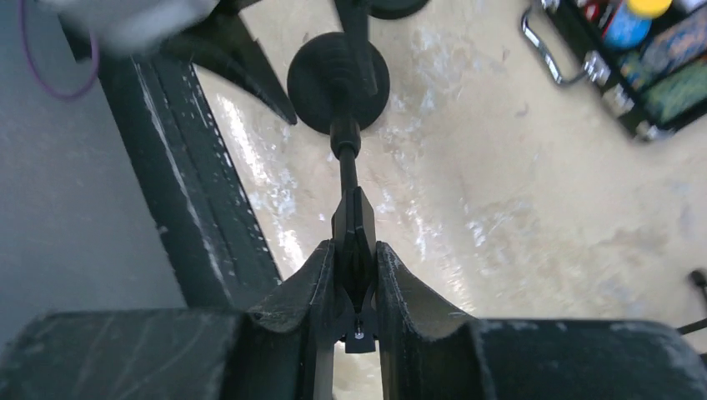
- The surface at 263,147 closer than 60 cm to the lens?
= yes
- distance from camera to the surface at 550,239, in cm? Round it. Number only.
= 41
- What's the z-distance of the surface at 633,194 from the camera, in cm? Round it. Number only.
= 41
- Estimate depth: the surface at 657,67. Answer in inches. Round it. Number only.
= 15
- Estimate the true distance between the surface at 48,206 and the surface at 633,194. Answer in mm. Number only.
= 686
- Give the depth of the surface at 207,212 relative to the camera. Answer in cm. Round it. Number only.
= 42
